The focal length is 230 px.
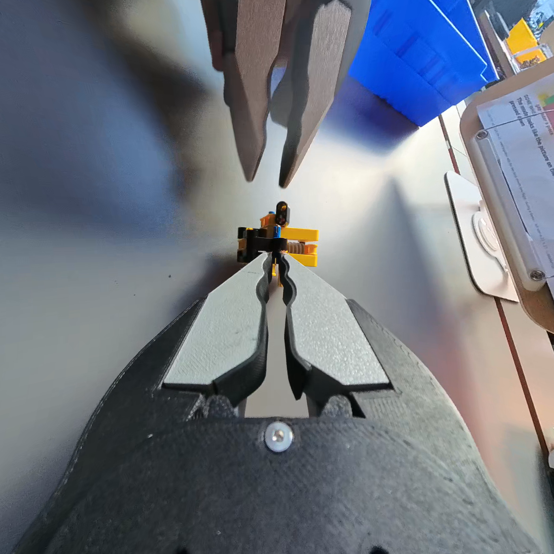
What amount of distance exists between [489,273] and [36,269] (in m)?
0.527

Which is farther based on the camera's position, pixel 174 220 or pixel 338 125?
pixel 338 125

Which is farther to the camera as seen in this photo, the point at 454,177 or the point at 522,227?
the point at 454,177

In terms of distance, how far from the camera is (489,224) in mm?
415

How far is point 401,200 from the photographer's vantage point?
0.312m

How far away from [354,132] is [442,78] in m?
0.163

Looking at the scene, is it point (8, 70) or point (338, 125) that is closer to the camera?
point (8, 70)

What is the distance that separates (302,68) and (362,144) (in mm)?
200

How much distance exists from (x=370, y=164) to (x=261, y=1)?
228 mm

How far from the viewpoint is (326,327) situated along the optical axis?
8.2 cm

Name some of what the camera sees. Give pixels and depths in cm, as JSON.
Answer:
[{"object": "blue bin", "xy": [419, 60], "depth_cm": 30.9}, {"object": "printed sheet", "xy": [515, 168], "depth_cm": 28.9}]

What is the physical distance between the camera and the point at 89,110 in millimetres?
154

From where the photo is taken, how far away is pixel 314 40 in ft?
0.429

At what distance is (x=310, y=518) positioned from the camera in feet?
0.130

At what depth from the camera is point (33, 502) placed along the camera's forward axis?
0.098m

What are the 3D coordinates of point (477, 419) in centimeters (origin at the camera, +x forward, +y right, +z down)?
(25.9, 22.4, 15.8)

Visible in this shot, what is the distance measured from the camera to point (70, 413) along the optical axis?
11.1 centimetres

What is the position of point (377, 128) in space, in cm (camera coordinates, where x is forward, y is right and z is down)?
(33.7, 14.6, -21.5)
